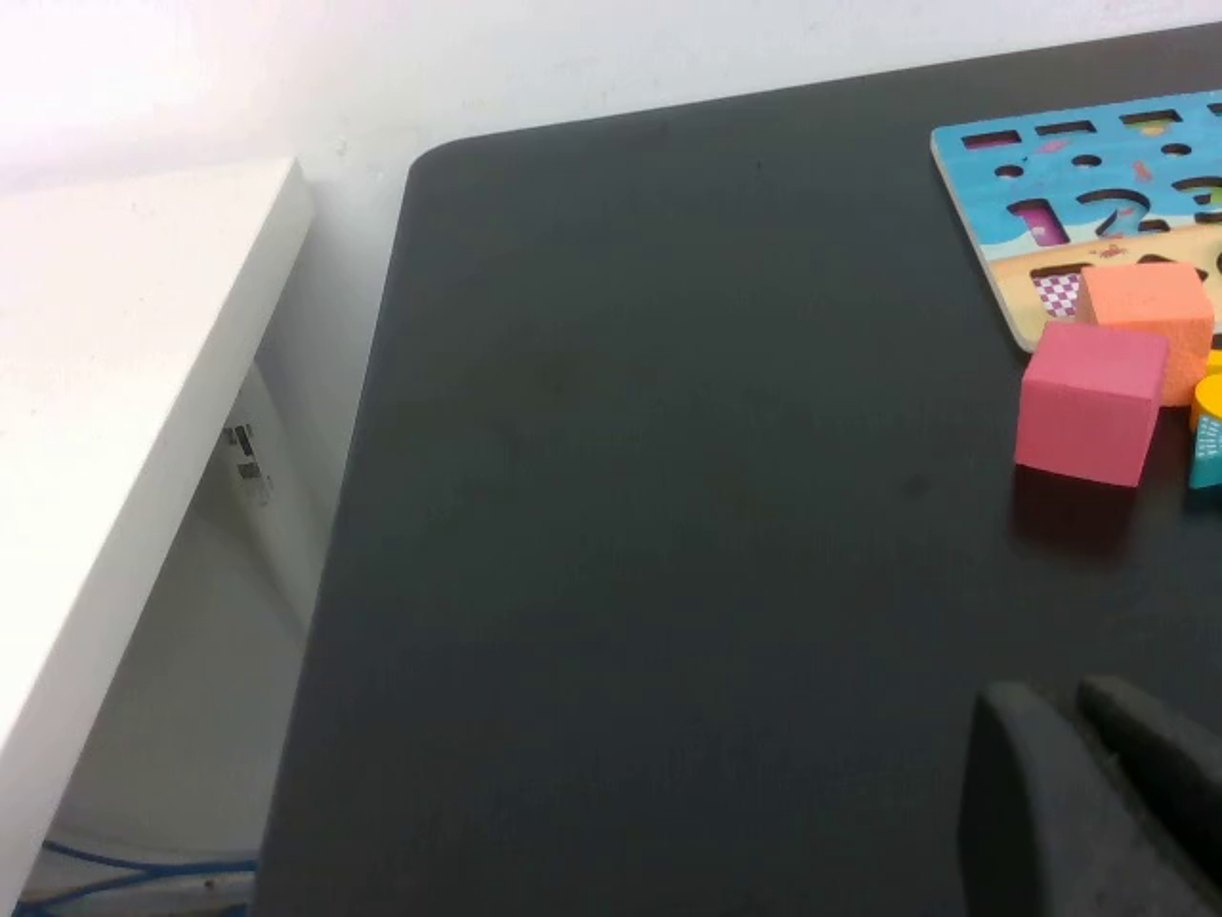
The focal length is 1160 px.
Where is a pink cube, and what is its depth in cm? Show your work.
Location: (1096, 430)
Edges: (1075, 477), (1103, 327)
Size in the image = sqrt((1103 - 1075)**2 + (477 - 327)**2) = 153 px
Physical size ~ 4.4 cm
Distance from the camera = focal length * physical size / size in the image = 1160 * 4.4 / 153 = 33.4 cm
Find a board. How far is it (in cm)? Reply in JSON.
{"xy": [1058, 191], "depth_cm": 44.6}
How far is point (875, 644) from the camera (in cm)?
30.0
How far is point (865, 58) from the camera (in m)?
0.556
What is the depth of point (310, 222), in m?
0.595
